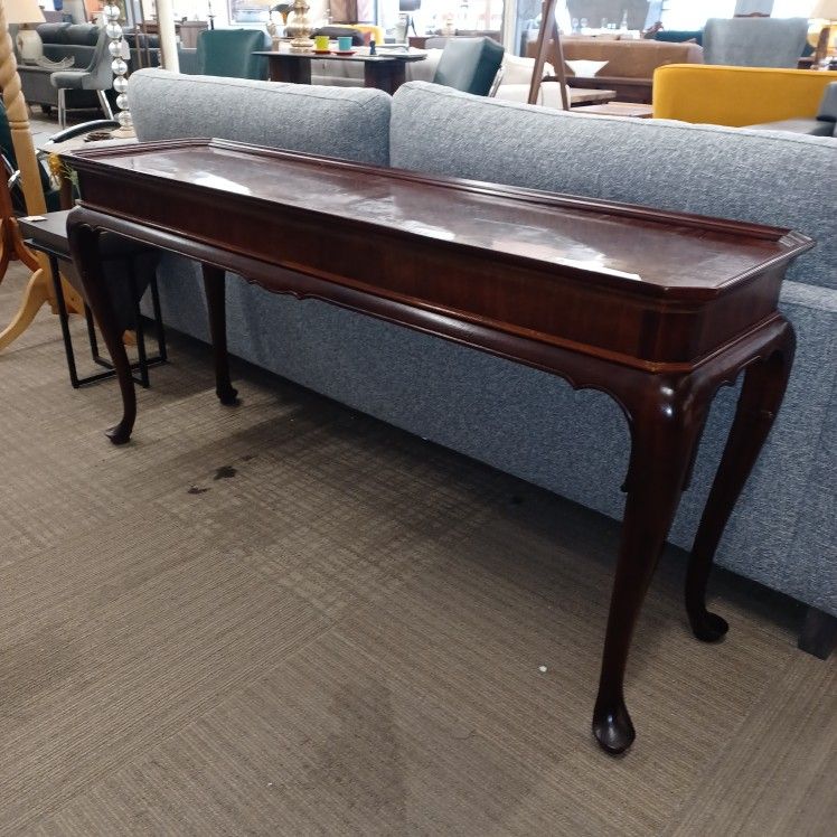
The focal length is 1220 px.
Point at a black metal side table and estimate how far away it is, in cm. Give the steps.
Pixel: (130, 303)
Opposite edges: (47, 214), (148, 384)
Size in pixels = sqrt((148 - 47)^2 + (384 - 214)^2) = 198 px
True size: about 51.8 cm
Depth = focal length * true size / size in pixels = 1220 * 51.8 / 198 = 319.2 cm
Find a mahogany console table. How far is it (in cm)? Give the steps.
Pixel: (492, 302)
Opposite edges: (78, 151), (772, 420)
Size in pixels = sqrt((772 - 78)^2 + (420 - 151)^2) = 744 px
True size: about 130.1 cm
Depth = focal length * true size / size in pixels = 1220 * 130.1 / 744 = 213.3 cm
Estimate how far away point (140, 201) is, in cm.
257.6
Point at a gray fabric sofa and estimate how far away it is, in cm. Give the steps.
Pixel: (494, 384)
Opposite edges: (135, 110), (835, 429)
Size in pixels = sqrt((835 - 135)^2 + (429 - 110)^2) = 769 px
True size: about 161.0 cm
Depth = focal length * true size / size in pixels = 1220 * 161.0 / 769 = 255.4 cm
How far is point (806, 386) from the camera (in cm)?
222.9
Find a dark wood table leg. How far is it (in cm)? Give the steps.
Pixel: (643, 533)
Opposite edges: (603, 748), (674, 382)
Size in pixels = sqrt((674 - 603)^2 + (748 - 382)^2) = 373 px
True size: about 61.0 cm
Depth = focal length * true size / size in pixels = 1220 * 61.0 / 373 = 199.5 cm
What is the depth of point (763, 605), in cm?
251.8
